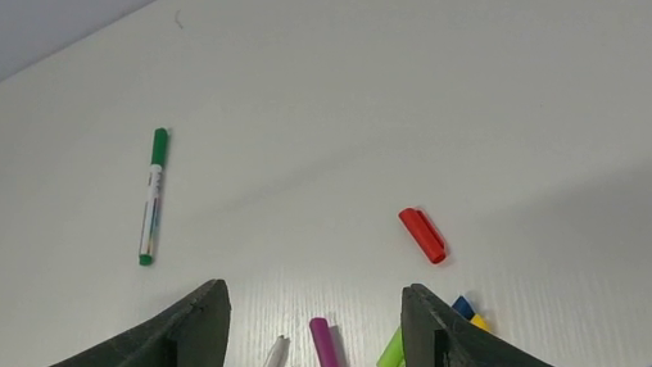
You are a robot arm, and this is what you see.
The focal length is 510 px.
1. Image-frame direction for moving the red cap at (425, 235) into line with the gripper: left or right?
Left
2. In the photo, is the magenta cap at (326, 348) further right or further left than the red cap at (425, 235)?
Left
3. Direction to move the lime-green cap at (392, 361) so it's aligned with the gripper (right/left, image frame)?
Left
